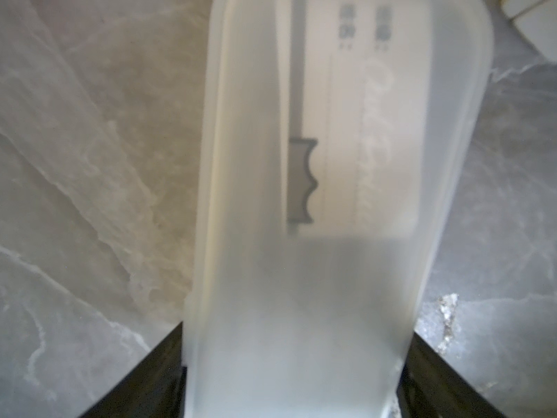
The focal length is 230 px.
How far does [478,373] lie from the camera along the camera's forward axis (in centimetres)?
9.7

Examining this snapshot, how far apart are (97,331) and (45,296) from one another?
0.026 metres

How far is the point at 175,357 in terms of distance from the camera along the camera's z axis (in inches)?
3.16

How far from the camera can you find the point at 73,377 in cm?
11.8

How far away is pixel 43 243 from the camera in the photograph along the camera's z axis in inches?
4.04

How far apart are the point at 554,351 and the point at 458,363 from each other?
37 mm

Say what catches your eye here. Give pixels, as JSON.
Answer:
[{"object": "frosted translucent pencil case", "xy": [314, 253]}]

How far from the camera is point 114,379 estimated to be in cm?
11.6

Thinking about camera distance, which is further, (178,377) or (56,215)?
(56,215)

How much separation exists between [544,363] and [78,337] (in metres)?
0.203

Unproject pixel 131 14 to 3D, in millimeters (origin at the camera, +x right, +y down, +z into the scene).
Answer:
(-49, -62, 79)

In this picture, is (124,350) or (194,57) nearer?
(194,57)

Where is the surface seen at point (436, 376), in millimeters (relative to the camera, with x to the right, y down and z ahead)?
(43, 43, 63)

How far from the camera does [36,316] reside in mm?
112

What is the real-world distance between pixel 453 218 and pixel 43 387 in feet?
0.653

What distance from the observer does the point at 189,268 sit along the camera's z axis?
9.9cm

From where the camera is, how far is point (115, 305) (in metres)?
0.106
